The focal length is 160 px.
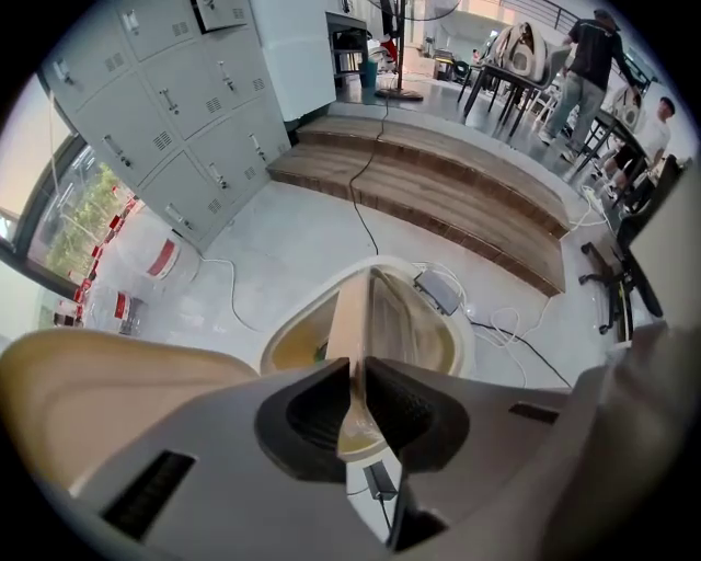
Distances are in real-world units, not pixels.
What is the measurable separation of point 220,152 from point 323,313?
1.037 metres

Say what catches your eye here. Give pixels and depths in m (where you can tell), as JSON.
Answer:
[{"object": "container", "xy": [353, 312]}, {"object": "open trash bin", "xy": [299, 320], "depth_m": 0.218}]

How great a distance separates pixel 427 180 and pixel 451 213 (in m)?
0.234

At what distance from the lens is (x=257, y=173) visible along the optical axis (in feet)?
2.843

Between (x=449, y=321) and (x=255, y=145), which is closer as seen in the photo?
(x=449, y=321)

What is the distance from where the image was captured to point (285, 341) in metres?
0.215

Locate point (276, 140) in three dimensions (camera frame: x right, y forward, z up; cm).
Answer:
(-51.1, 84.0, 89.9)

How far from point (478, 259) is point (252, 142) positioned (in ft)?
4.481

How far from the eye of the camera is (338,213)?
31.54 inches

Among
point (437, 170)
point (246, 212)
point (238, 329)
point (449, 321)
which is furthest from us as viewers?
point (246, 212)

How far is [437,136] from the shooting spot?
759 millimetres

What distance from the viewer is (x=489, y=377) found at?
1.546 feet

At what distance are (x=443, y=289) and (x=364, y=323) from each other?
0.434 ft

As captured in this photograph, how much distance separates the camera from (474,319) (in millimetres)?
562

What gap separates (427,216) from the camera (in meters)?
0.654

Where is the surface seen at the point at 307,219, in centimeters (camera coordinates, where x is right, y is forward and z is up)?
(-24.1, 79.9, 29.6)

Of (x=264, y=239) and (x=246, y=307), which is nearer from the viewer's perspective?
(x=246, y=307)

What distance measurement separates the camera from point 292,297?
0.645 metres
